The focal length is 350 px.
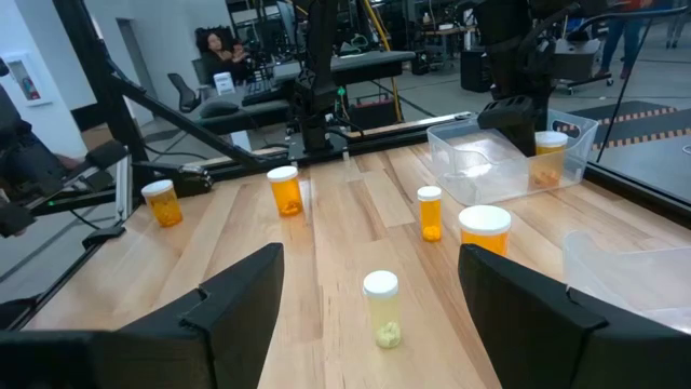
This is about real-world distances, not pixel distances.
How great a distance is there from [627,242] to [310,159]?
1.761ft

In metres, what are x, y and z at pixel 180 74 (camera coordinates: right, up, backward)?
(-2.229, 1.665, -4.745)

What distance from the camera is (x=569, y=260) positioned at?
0.807ft

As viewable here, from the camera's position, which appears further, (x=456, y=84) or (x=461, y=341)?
(x=456, y=84)

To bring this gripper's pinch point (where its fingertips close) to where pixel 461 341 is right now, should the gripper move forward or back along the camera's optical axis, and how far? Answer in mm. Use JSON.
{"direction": "forward", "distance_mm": 176}

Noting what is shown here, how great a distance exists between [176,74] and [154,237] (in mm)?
4753

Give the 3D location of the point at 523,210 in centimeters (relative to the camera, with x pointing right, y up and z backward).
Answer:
(22.8, -1.7, -44.9)

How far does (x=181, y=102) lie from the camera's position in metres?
4.385

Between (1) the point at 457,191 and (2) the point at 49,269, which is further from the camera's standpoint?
(2) the point at 49,269

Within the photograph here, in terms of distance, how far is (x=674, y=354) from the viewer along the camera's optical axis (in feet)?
0.149

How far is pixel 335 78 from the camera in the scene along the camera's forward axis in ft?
3.863

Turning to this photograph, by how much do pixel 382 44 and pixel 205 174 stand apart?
1.173 m

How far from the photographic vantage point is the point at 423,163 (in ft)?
2.148

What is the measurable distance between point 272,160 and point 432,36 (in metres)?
4.551

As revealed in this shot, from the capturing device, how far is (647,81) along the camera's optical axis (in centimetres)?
415.3

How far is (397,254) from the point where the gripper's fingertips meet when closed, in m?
0.308

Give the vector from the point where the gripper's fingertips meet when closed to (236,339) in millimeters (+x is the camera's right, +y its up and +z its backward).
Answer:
(-32, -10, 39)

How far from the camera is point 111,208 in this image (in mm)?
745

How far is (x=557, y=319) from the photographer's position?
0.065 meters

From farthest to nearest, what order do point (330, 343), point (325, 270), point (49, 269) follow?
point (49, 269) → point (325, 270) → point (330, 343)

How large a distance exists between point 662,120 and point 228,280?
4067mm

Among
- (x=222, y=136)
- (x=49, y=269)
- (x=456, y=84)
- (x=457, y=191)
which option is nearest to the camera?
(x=457, y=191)

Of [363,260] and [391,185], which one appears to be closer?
[363,260]

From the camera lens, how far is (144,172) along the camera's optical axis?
699 millimetres

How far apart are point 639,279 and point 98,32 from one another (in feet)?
2.824

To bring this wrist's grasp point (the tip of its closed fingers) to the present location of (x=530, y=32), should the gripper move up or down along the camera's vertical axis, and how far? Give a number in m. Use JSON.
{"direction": "up", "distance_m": 0.204}

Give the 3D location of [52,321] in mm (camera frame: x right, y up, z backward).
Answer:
(-331, -141, -393)
